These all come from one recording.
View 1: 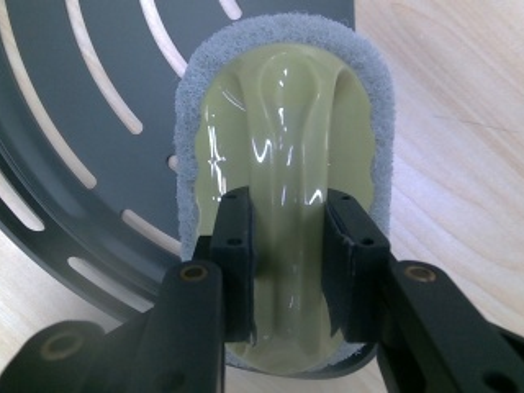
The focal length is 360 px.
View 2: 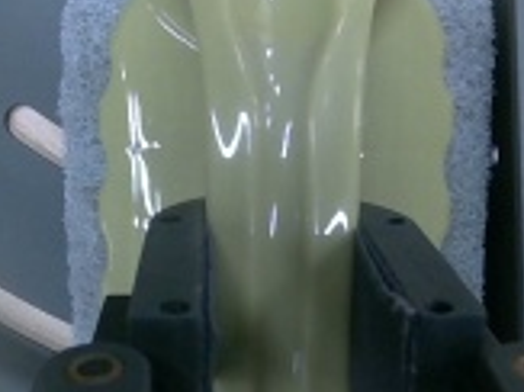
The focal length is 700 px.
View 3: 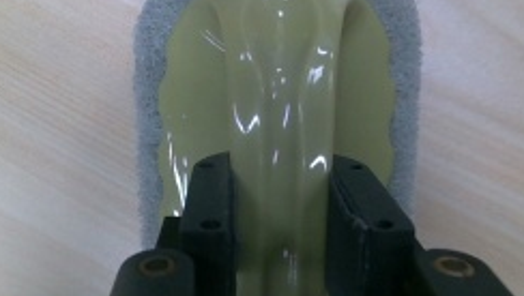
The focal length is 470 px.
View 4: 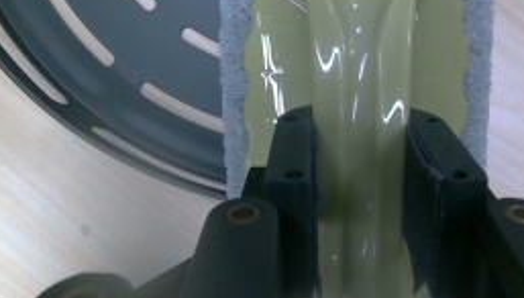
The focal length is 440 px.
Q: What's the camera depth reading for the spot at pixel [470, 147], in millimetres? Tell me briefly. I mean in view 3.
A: About 171 mm.
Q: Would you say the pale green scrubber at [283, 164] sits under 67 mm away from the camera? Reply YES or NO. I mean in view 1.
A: NO
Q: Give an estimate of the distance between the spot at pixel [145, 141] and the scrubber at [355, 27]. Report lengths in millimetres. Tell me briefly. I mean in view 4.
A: 201 mm
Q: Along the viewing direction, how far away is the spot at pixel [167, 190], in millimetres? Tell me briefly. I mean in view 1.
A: Around 198 mm.
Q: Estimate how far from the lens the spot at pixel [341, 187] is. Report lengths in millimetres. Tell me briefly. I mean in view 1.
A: Close to 125 mm.
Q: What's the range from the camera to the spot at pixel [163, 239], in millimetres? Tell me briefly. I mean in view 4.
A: 279 mm from the camera.
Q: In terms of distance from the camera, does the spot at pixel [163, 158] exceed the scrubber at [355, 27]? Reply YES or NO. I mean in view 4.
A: YES
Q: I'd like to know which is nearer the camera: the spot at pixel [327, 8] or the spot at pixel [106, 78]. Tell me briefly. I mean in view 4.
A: Should be the spot at pixel [327, 8].
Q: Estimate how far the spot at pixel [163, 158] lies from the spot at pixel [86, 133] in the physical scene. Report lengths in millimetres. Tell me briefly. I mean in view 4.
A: Close to 48 mm.
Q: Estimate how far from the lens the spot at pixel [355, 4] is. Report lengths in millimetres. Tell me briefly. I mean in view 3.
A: Depth: 110 mm.
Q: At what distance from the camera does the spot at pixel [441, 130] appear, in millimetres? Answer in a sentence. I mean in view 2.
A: That's 117 mm.
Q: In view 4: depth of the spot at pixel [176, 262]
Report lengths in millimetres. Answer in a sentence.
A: The depth is 279 mm.
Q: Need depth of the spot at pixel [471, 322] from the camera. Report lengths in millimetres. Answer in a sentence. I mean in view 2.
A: The camera is 77 mm from the spot at pixel [471, 322].
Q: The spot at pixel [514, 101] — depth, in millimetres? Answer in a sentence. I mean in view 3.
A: It's about 168 mm away.
